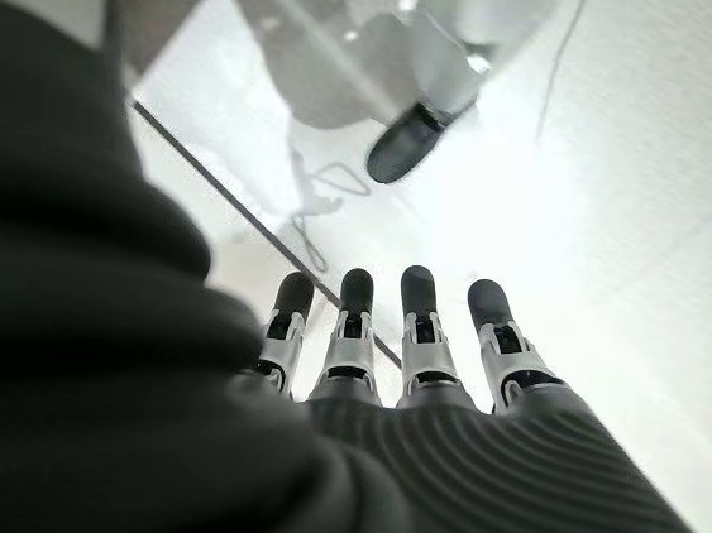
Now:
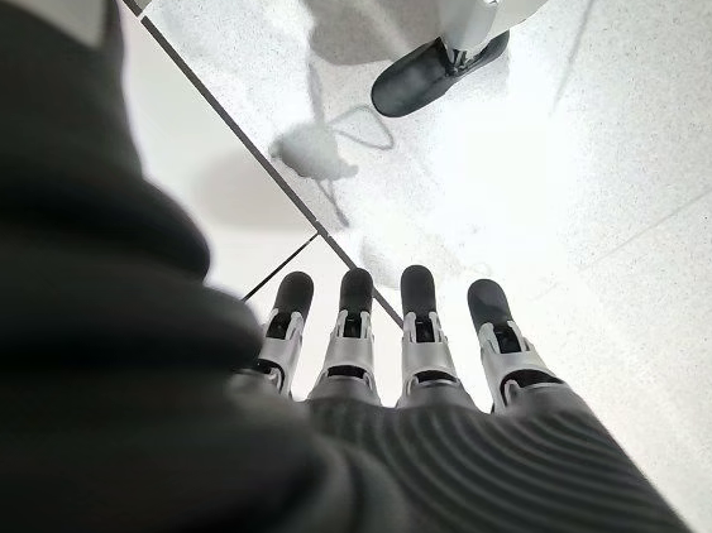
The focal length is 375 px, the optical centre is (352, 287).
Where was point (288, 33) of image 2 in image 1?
[274, 105]
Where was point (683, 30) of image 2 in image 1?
[657, 73]
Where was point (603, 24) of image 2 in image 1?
[579, 74]
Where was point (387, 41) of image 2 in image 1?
[375, 105]
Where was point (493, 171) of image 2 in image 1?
[489, 219]
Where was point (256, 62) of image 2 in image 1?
[246, 134]
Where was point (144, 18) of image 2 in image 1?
[136, 103]
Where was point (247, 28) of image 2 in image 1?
[235, 103]
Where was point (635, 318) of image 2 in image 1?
[652, 355]
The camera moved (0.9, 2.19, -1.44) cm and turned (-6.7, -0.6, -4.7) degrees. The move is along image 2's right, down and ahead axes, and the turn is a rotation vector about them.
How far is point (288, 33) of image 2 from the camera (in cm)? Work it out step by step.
Match in image 1: (274, 105)
Lens distortion: small
Without the rotation = (274, 105) rotated by (6.7, 0.6, 4.7) degrees = (291, 42)
Shift in y = 42 - 33 = 9 px, too small to triangulate
Depth by eye ≈ 48.6 cm
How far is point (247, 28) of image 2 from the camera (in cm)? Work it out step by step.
Match in image 1: (235, 103)
Lens distortion: small
Without the rotation = (235, 103) rotated by (6.7, 0.6, 4.7) degrees = (250, 36)
Shift in y = 36 - 28 = 8 px, too small to triangulate
Depth by eye ≈ 49.0 cm
